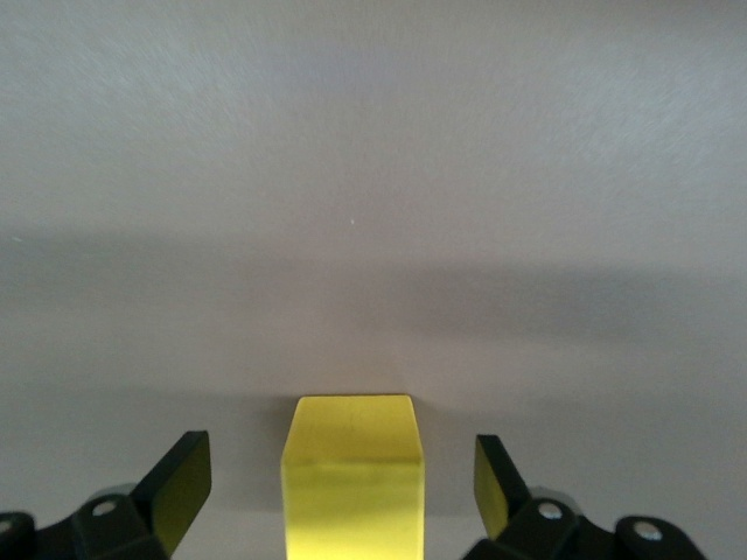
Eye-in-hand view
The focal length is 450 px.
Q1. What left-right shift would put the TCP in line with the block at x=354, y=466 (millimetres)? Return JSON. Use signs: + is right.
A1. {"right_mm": 3}

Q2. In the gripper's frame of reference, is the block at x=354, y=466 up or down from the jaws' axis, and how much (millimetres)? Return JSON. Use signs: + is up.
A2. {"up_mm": -2}

